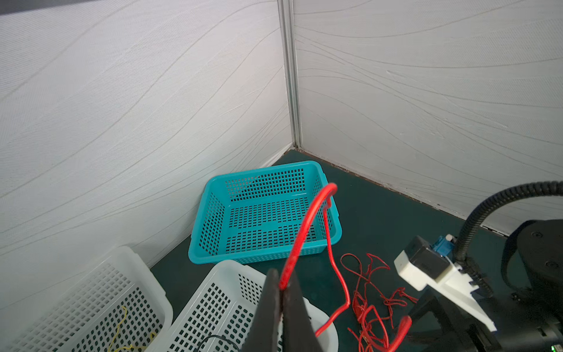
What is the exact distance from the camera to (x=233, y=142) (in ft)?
2.095

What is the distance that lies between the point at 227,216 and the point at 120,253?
275mm

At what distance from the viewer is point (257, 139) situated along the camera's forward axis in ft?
2.354

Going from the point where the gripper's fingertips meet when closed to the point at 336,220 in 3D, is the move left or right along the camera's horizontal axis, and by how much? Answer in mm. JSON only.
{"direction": "right", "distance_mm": 133}

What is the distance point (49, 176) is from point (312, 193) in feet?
1.922

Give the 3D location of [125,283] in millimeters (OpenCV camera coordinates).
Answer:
(-387, 269, 500)

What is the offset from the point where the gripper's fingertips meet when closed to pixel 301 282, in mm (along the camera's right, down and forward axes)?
(56, 201, 374)

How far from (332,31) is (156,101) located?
1.600ft

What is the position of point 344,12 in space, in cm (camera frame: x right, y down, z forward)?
(17.0, -37.8, 50.6)

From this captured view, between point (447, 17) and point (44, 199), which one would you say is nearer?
point (44, 199)

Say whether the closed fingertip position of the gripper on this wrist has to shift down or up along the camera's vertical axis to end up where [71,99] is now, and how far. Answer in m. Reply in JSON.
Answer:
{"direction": "up", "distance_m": 0.163}

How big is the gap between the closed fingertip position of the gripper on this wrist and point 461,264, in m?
0.225

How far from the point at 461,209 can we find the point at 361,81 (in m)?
0.447

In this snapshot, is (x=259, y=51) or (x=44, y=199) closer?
(x=44, y=199)

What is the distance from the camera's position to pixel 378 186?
0.636m

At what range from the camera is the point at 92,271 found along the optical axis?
448mm

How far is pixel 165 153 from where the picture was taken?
48.7 cm

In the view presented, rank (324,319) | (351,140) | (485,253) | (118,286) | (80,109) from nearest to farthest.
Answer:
1. (324,319)
2. (80,109)
3. (485,253)
4. (118,286)
5. (351,140)

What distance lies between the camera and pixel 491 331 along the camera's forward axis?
209 mm

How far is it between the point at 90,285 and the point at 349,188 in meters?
0.718

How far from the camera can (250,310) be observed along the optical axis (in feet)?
1.432

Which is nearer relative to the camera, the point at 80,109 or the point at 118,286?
the point at 80,109

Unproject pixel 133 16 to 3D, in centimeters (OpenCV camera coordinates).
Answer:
(-26.4, -26.2, 35.9)

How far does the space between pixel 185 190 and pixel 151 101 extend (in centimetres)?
23.8

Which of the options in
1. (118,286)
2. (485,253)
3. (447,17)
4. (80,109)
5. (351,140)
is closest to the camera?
(80,109)

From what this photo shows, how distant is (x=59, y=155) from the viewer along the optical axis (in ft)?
1.153

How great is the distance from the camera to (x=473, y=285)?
19.9 centimetres
